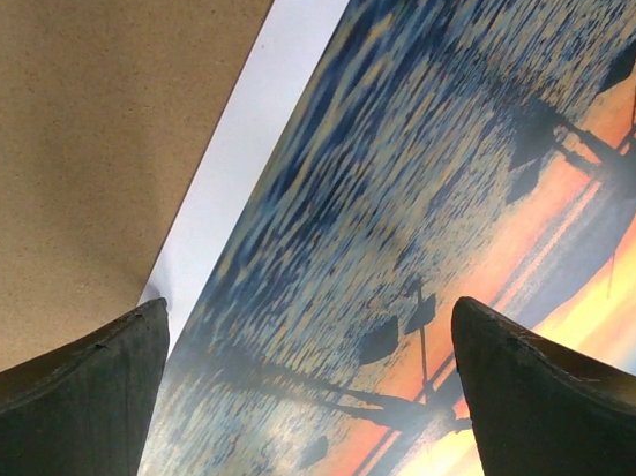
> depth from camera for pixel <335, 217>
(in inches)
5.8 inches
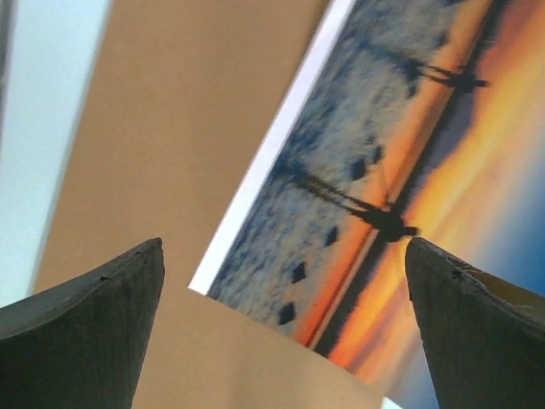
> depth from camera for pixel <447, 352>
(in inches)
4.3 inches
